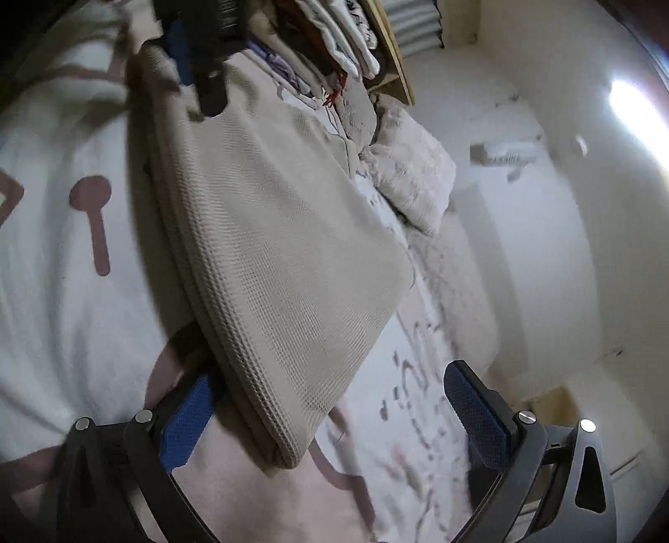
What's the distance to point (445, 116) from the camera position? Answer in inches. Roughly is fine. 43 in.
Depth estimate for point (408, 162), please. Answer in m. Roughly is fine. 0.70 m.
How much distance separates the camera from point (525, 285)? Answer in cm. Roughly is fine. 113 cm.
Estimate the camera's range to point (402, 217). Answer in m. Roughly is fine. 0.81 m.
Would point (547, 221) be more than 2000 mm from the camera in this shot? No.
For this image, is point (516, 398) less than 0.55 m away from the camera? No.
